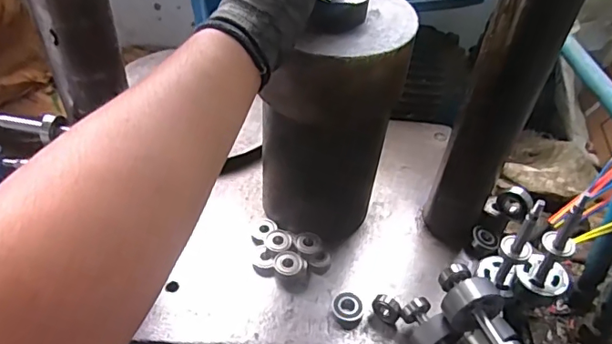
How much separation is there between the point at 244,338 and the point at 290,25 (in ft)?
0.997

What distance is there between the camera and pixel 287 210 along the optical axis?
1.909ft

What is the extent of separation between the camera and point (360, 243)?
59.5cm

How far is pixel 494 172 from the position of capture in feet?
1.771

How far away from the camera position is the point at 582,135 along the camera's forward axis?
1033 mm

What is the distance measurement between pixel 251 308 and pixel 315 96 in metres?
0.234

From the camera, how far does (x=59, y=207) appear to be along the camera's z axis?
214mm

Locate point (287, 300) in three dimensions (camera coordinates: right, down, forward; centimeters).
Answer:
(-1.9, 13.6, 53.1)

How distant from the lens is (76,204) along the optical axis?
218mm

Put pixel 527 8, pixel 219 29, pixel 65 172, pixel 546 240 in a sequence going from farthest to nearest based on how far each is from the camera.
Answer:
pixel 546 240, pixel 527 8, pixel 219 29, pixel 65 172

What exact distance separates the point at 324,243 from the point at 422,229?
0.132m

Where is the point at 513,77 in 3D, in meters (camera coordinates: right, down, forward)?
(0.186, -0.084, 0.457)

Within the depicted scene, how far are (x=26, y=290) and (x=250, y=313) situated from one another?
0.345 m

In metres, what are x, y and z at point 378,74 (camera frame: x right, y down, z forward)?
(0.061, -0.081, 0.431)

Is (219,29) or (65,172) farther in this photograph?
(219,29)

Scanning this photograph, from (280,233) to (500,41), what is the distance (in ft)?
0.981

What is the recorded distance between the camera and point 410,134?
0.746 metres

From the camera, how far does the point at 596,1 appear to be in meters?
1.028

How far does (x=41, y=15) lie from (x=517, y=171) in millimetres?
645

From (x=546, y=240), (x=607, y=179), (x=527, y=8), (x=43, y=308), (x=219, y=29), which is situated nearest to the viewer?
(x=43, y=308)

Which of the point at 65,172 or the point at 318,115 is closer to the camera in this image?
the point at 65,172

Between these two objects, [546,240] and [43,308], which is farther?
[546,240]

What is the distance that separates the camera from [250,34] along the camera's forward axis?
1.114 ft
